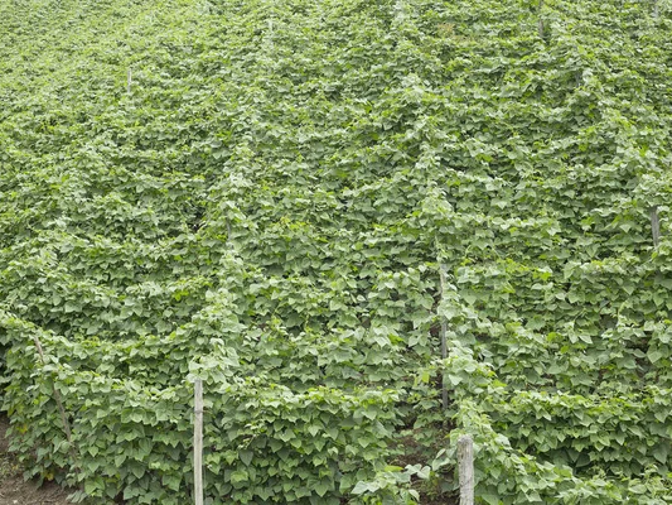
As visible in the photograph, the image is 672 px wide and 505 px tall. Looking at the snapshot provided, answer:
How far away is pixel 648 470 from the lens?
5.27 metres

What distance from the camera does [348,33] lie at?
13.7 meters

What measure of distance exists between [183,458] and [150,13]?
16.8m

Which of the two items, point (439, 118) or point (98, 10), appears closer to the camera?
point (439, 118)

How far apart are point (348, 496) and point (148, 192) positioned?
573 centimetres

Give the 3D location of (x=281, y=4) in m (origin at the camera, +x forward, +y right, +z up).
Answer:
(16.63, -1.32, 6.05)

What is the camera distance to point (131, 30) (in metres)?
17.9

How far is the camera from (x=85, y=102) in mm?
13234

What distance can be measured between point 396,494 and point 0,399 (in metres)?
4.45

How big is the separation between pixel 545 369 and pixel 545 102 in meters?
5.48

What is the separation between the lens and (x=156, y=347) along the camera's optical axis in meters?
6.67

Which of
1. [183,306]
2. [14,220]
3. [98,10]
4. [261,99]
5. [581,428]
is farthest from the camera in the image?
[98,10]

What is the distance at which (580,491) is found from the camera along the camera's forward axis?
4831mm

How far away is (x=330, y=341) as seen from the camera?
6.45 metres

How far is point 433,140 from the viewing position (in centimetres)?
951

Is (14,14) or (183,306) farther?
(14,14)

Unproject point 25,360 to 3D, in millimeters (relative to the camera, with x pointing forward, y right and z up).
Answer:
(6725, -3085, -1072)

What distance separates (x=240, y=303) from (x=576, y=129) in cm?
559

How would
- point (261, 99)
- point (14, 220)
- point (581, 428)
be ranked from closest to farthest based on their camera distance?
point (581, 428) → point (14, 220) → point (261, 99)

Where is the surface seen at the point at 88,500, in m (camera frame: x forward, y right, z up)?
(6.11, -2.23, -2.24)

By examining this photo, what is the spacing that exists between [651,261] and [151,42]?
42.6ft

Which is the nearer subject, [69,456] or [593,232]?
[69,456]

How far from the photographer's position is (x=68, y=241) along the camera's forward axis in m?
8.28
